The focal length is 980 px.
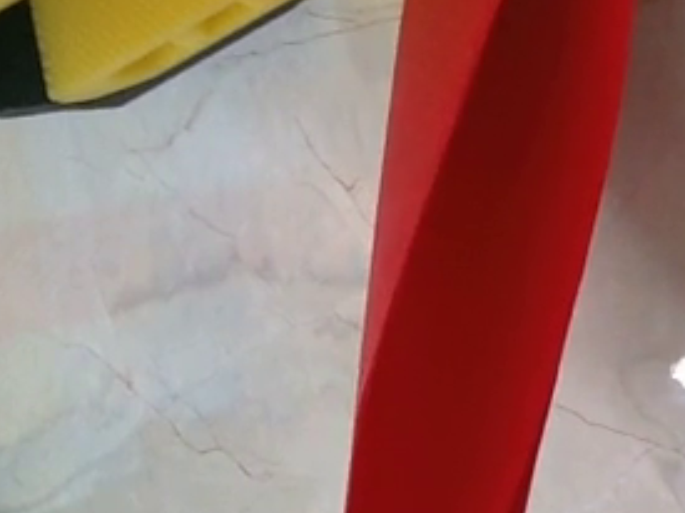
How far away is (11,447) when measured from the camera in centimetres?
33.5

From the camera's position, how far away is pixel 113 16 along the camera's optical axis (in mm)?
129

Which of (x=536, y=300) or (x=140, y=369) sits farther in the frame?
(x=140, y=369)

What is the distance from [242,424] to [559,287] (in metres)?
0.107

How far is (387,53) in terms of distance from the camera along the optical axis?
5.59 inches

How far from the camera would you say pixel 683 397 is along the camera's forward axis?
11.1 cm

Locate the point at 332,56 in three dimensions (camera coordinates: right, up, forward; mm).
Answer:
(-1, 30, 153)

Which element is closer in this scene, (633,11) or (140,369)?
(633,11)

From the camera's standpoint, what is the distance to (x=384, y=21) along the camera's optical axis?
14.1cm

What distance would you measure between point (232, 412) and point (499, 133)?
11.4 centimetres

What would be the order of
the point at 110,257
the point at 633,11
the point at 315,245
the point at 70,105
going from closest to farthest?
the point at 633,11 → the point at 70,105 → the point at 315,245 → the point at 110,257

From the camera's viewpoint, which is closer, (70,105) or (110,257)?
(70,105)

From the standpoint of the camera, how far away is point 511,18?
103mm

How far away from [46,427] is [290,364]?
0.475ft

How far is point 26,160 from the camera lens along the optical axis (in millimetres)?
263

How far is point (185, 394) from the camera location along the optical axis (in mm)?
219

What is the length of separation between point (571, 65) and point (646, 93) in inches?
0.48

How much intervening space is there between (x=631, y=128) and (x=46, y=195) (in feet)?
0.593

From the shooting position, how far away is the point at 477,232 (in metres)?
0.110

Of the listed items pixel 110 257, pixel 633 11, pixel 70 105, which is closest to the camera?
pixel 633 11

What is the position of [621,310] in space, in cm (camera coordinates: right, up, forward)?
(3.4, -0.6, 11.6)

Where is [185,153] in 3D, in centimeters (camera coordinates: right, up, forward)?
(-2.9, 1.9, 19.5)

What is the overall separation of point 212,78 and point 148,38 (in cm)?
5.2
